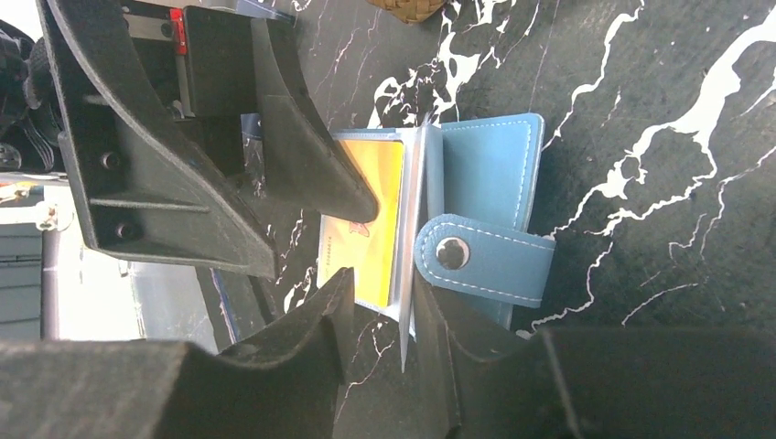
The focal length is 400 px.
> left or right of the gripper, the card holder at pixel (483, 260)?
My answer: right.
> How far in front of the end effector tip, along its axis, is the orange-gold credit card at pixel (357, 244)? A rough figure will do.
5 cm from the fingertips.
